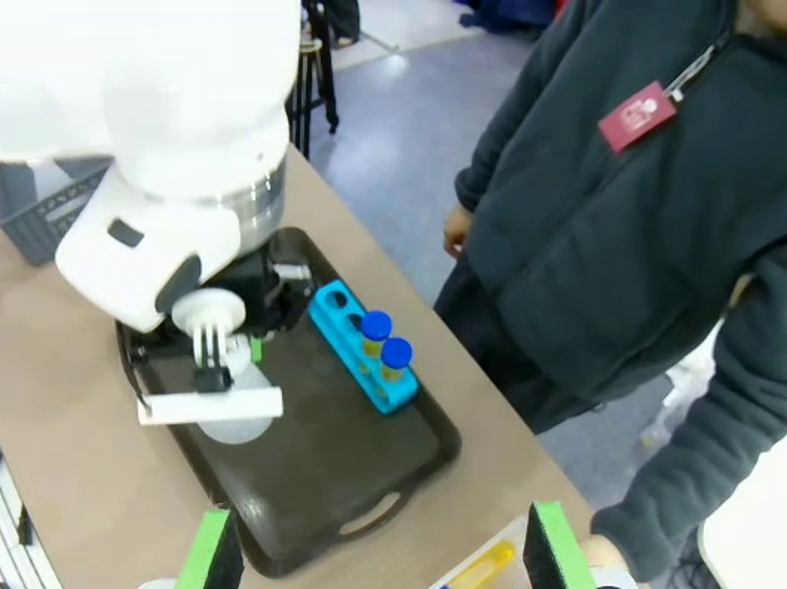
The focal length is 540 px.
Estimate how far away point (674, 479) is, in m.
0.46
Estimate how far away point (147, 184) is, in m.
0.23
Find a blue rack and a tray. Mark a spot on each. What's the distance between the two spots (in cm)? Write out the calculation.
Blue rack: at (336, 312), depth ≈ 64.6 cm
Tray: at (336, 466), depth ≈ 63.1 cm
Difference in the image plane ≈ 18.4 cm
Depth difference = 64.6 - 63.1 = 1.5 cm
Distance = √(difference in the image plane² + depth difference²) = √(18.4² + 1.5²) = 18.5 cm
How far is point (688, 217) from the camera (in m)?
0.44
